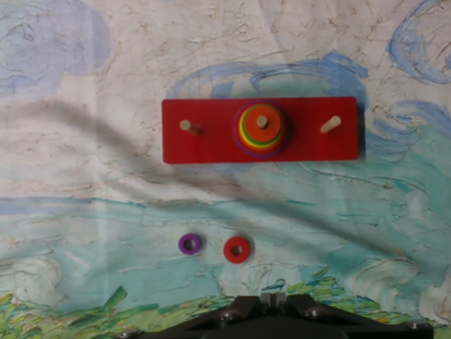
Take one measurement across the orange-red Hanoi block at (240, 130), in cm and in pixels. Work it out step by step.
Actual size: about 17.8 cm
Endpoints: (162, 132), (357, 129)
Size in pixels = sqrt((357 - 162)^2 + (132 - 129)^2) = 195 px
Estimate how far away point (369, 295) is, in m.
0.43
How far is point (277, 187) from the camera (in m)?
0.42
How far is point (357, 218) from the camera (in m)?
0.43
